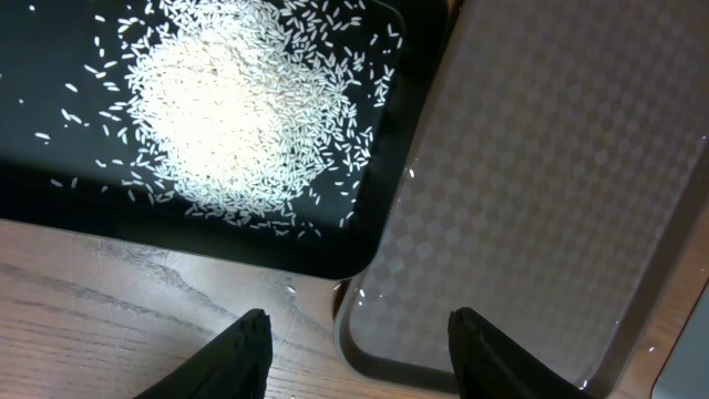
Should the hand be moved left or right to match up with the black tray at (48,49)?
left
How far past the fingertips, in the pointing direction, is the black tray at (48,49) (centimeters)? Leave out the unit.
13.5
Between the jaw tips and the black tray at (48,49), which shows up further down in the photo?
the jaw tips
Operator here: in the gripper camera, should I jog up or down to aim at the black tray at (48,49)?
up
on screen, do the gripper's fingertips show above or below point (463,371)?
above
